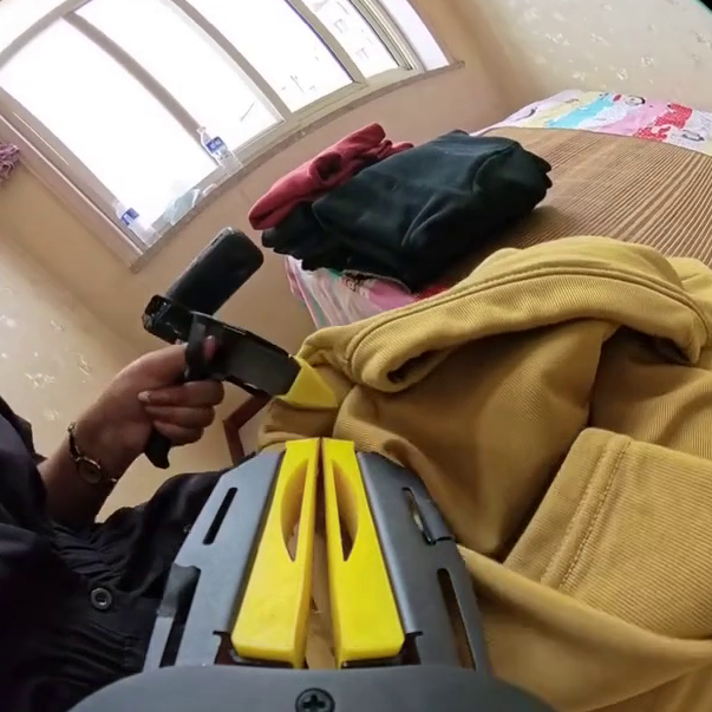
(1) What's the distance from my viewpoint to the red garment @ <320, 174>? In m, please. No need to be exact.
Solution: 0.53 m
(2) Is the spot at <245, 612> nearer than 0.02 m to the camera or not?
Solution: nope
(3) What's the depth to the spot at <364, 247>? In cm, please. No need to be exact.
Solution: 48 cm
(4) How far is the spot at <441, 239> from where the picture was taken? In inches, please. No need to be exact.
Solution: 16 in
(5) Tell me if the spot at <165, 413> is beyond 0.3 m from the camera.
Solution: nope
